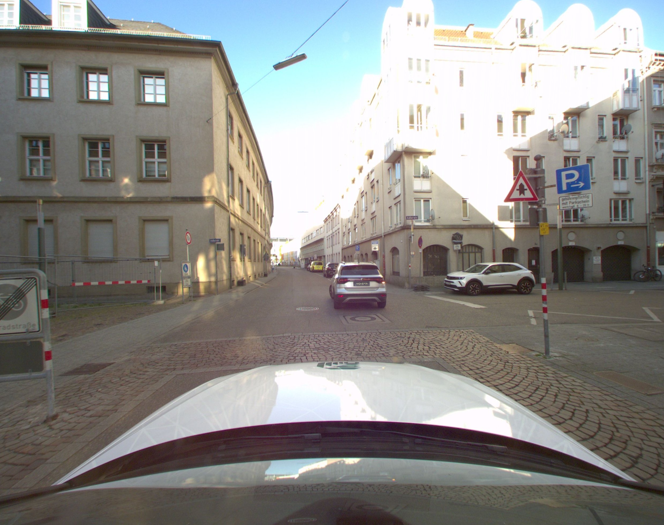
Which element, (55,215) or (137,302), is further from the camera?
(55,215)

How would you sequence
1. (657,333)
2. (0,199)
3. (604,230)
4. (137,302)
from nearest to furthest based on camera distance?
(657,333) < (137,302) < (0,199) < (604,230)

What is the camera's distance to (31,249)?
44.6 feet

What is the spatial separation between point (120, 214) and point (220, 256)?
210 inches

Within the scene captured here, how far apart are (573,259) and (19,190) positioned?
32.1 metres

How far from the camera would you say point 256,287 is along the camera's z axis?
17546 mm

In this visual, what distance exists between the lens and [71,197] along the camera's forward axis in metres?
13.5

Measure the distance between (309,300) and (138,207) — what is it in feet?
35.8

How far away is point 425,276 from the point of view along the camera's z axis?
15.4 m

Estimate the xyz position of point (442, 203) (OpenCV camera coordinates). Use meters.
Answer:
(6.57, -3.46, 15.41)

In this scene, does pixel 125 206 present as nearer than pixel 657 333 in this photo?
No

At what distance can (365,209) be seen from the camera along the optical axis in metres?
23.9

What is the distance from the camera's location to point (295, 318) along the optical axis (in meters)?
7.16

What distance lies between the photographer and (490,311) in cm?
795

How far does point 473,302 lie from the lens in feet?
30.9

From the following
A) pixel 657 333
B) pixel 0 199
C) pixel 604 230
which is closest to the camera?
pixel 657 333

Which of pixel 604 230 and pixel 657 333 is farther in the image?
pixel 604 230

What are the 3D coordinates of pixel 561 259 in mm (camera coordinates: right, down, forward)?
(12151, -148, 13618)

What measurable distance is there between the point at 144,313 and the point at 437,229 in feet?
47.9

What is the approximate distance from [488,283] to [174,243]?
1614cm

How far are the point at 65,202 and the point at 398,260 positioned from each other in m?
18.5

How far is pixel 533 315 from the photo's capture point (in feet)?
24.0

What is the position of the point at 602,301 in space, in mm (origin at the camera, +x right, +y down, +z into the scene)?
(9872, 1399, 9360)
